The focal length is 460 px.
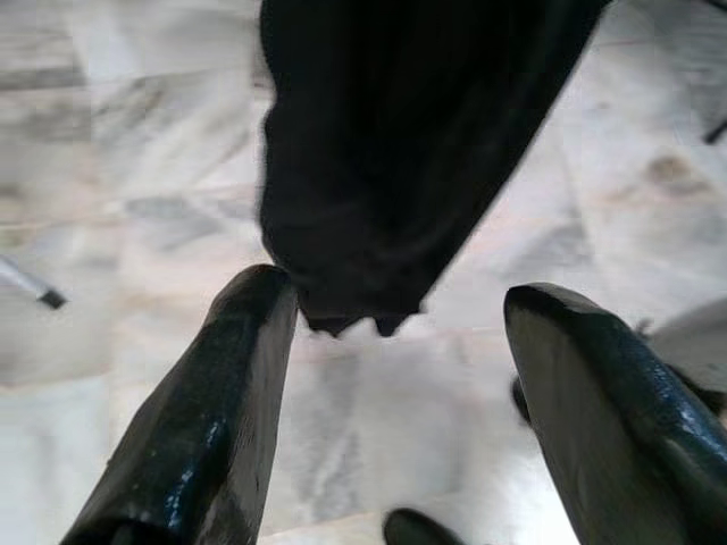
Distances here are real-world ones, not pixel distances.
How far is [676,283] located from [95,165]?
3.680ft

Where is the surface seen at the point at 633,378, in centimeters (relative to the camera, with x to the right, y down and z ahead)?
(3.6, 1.4, 6.1)

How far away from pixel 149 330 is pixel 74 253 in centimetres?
21.3

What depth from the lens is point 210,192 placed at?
2.866ft

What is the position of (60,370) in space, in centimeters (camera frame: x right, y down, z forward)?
(-51.5, 16.1, 76.5)

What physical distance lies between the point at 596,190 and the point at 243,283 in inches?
37.41

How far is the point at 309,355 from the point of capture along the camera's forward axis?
76.1cm

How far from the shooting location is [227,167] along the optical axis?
89.3 cm

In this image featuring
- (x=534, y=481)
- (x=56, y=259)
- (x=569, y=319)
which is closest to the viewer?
(x=569, y=319)

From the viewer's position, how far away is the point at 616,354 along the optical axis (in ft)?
0.213

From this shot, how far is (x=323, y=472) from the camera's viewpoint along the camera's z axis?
70.0cm

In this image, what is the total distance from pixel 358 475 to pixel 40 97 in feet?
3.227

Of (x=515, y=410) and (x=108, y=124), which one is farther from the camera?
(x=108, y=124)

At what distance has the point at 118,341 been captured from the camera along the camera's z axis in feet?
2.567

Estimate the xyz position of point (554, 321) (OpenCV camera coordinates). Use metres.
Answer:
(0.032, 0.008, 0.078)

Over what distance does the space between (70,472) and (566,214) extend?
3.121ft

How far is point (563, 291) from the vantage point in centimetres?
8.9

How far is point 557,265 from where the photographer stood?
84.0cm

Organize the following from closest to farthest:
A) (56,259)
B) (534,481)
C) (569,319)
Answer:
(569,319), (534,481), (56,259)

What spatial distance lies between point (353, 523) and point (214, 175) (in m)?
0.658

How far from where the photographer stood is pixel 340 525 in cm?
66.3

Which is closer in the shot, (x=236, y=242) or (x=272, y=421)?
(x=272, y=421)

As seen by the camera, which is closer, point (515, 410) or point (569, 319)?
point (569, 319)
